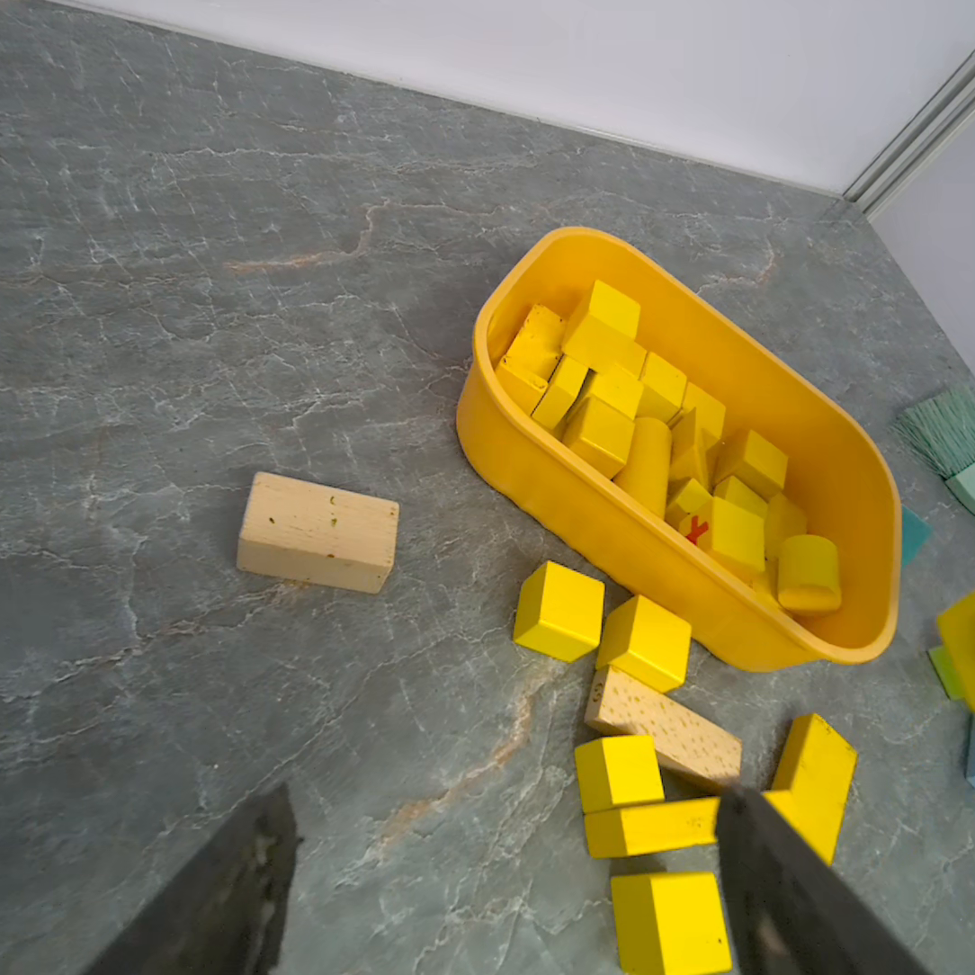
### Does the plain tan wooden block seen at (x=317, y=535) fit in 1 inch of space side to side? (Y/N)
N

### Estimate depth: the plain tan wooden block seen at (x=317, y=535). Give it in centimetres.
24.1 centimetres

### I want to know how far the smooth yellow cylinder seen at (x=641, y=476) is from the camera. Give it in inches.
12.9 inches

